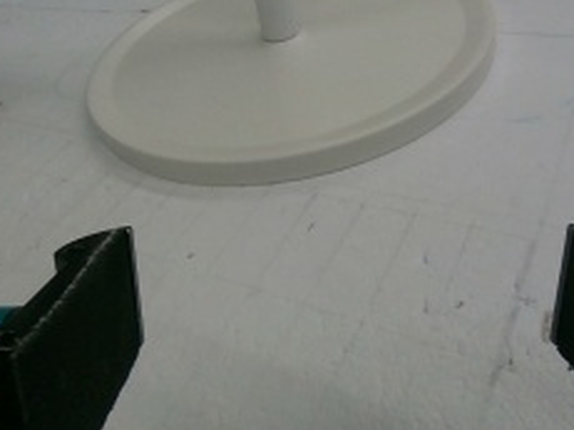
The depth at the point at 100,311 is 8.2 cm.
Measured from the camera, the point at 274,416 is 14.4 cm away.
The point at 132,88 appears at a camera distance of 27.2 cm.
The camera is separated from the point at 552,371 by 13.9 cm.
Along the optical axis, the point at 311,28 is offset behind the point at 416,408 by 14.3 cm.
Looking through the camera, the point at 331,294 is about 17.0 cm away.
